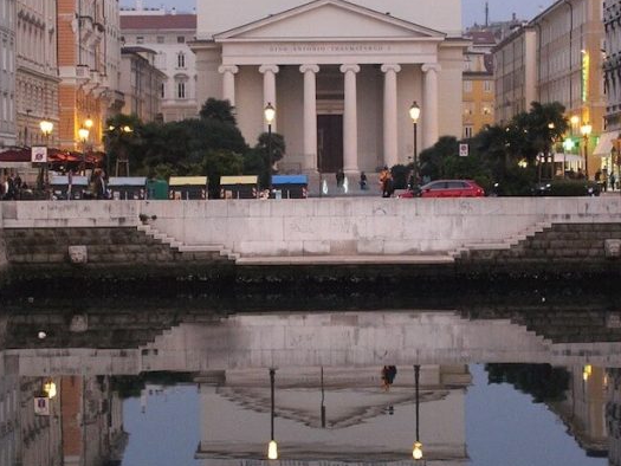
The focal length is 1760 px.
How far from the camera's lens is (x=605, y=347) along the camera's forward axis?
34152mm

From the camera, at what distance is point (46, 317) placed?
40388mm

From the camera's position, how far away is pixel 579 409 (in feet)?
88.3

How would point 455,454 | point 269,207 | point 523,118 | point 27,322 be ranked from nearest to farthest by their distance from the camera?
point 455,454
point 27,322
point 269,207
point 523,118

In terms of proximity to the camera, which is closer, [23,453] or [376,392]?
[23,453]

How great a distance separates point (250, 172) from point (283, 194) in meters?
11.7

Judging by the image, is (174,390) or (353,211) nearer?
(174,390)

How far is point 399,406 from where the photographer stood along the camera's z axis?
89.4 feet

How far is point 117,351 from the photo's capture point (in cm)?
3408

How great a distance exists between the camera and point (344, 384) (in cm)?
2933

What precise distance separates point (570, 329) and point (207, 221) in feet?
42.9

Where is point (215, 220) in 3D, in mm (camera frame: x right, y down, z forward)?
(-2520, -332, 47014)

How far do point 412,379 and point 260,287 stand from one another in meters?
16.6

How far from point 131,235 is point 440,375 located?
700 inches

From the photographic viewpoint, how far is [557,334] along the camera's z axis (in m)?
36.3

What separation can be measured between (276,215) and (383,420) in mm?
21379

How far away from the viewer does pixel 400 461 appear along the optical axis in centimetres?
2284

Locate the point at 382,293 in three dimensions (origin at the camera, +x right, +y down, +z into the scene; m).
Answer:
(1.85, 1.56, 45.26)

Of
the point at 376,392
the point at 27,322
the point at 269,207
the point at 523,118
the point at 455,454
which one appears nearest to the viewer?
the point at 455,454

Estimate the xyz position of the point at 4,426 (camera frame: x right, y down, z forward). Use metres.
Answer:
(-4.43, 2.80, 25.63)

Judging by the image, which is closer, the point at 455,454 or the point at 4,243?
the point at 455,454

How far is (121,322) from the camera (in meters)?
39.3

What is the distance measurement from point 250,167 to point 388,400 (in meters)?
46.6
